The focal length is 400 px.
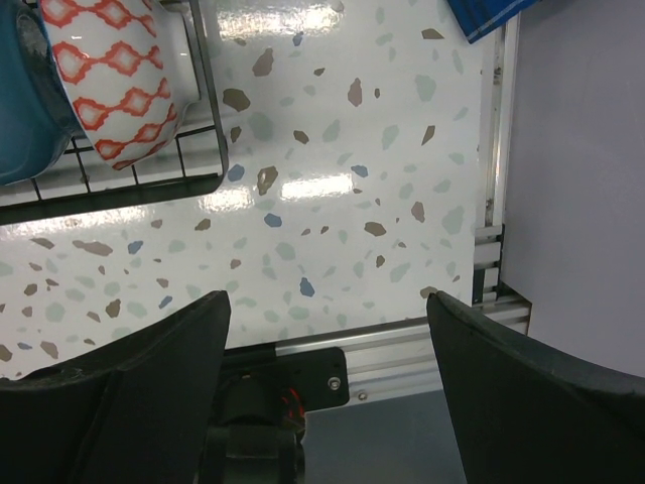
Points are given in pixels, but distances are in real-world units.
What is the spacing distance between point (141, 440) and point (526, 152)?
385mm

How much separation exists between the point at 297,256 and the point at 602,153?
10.02 inches

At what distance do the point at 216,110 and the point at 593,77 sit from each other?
0.899 ft

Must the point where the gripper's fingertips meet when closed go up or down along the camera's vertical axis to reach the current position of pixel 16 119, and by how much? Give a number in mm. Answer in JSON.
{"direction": "up", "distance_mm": 84}

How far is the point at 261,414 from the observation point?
0.35 metres

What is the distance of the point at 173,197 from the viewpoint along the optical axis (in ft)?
0.87

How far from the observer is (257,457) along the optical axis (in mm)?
282

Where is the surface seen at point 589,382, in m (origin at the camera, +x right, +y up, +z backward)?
(0.041, -0.022, -0.063)

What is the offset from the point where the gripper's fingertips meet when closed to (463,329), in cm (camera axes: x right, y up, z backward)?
(3.8, -0.4, 4.1)

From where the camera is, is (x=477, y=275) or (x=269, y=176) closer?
(x=269, y=176)

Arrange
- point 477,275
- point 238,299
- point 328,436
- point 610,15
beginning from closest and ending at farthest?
point 610,15 < point 238,299 < point 477,275 < point 328,436

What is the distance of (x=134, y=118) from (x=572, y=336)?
0.38 meters

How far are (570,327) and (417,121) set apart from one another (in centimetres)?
22.9

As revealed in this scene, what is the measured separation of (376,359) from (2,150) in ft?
1.15

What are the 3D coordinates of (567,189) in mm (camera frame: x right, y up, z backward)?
(199, 49, -329)

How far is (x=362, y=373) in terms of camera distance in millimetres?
422

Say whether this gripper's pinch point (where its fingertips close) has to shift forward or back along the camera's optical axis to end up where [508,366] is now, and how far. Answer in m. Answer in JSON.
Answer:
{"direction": "back", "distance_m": 0.069}

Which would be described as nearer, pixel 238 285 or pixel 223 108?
pixel 223 108

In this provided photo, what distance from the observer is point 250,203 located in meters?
0.34

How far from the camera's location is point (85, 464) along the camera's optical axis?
0.07 meters

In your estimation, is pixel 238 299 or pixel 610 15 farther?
pixel 238 299

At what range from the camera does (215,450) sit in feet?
0.92

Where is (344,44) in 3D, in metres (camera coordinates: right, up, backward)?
(0.011, 0.156, -0.302)

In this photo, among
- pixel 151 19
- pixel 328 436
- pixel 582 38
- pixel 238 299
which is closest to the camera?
pixel 151 19

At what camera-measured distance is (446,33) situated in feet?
1.01

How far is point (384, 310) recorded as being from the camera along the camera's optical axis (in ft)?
1.31

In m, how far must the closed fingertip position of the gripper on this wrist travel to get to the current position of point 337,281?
0.23
